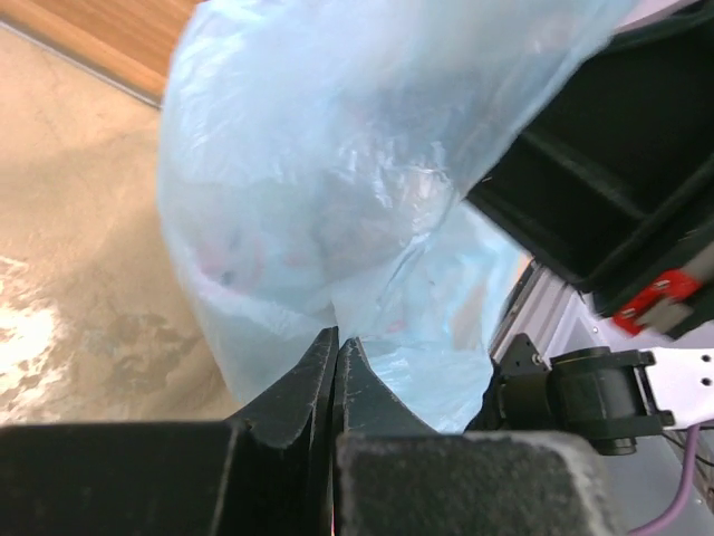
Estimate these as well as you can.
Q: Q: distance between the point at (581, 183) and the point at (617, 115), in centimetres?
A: approx. 1.7 centimetres
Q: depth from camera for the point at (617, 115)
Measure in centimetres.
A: approx. 10.4 centimetres
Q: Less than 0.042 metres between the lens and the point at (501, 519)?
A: yes
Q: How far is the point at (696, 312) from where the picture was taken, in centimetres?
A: approx. 9.9 centimetres
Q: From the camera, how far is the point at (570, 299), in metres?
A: approx. 0.657 metres
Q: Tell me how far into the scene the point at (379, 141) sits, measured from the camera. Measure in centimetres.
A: approx. 13.2 centimetres
